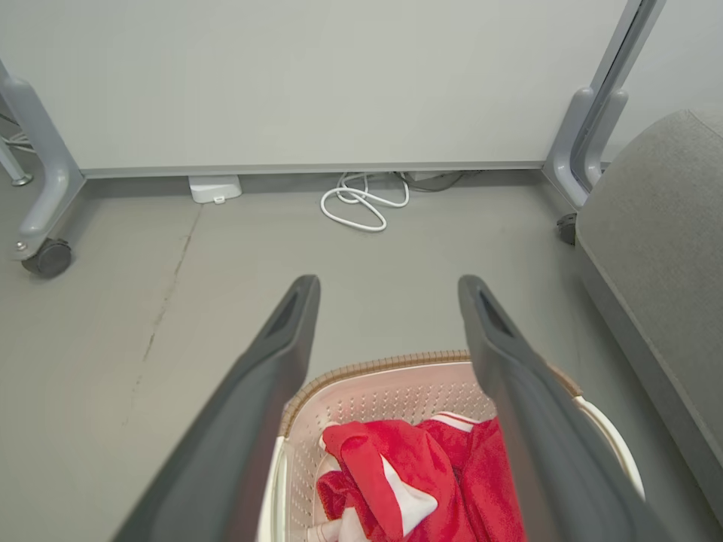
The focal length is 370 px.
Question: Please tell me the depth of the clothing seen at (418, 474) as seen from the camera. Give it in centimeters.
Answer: Approximately 32.2 cm

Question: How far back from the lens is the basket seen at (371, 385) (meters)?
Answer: Approximately 0.378 m

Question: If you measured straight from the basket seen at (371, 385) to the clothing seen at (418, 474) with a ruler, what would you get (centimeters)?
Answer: Approximately 9.3 cm

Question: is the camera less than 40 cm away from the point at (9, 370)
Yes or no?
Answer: No

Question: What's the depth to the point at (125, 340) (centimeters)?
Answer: Approximately 55.1 cm

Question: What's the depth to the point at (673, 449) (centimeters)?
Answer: Approximately 44.1 cm

